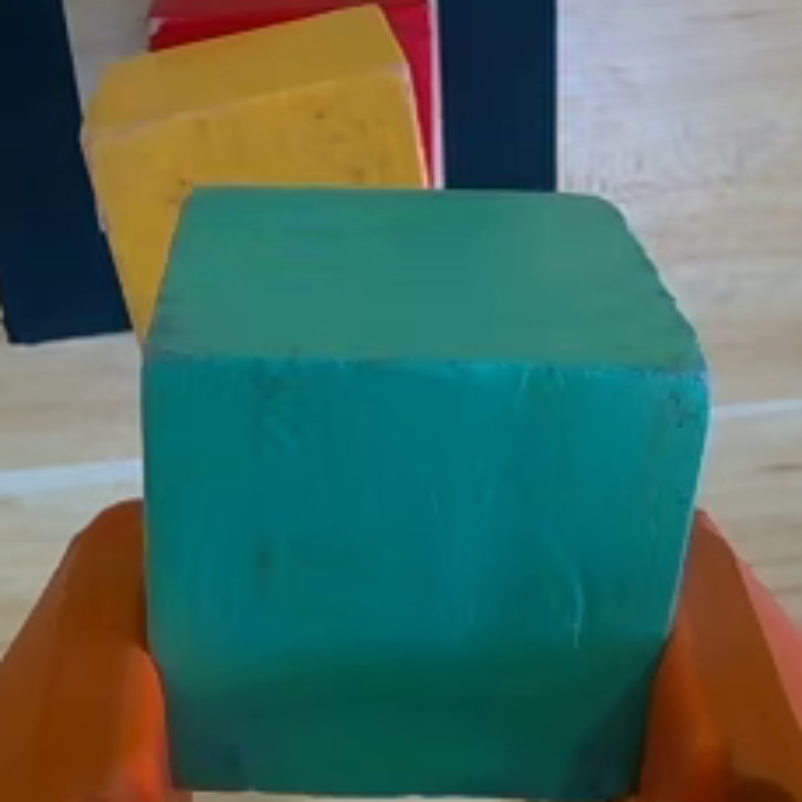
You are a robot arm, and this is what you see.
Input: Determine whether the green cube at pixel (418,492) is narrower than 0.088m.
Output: yes
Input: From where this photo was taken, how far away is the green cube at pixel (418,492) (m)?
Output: Its depth is about 0.100m.
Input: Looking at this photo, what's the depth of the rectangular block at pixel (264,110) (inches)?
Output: 6.2in.
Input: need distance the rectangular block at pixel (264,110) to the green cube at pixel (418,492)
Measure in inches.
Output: Best guess: 2.9in.
